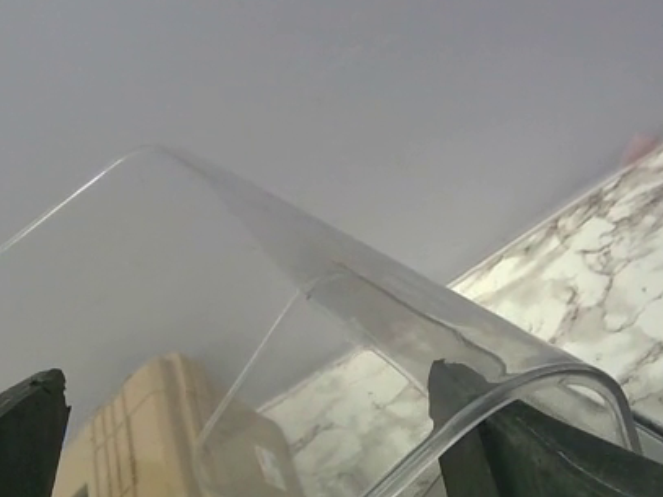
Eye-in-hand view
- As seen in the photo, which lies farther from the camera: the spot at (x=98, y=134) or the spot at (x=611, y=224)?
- the spot at (x=611, y=224)
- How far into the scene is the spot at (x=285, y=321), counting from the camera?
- approximately 748 mm
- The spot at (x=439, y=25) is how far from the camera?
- approximately 560 mm
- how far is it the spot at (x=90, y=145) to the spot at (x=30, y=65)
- approximately 84 mm
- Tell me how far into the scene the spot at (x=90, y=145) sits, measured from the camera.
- approximately 567 mm
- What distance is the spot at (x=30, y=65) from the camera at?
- approximately 510 mm
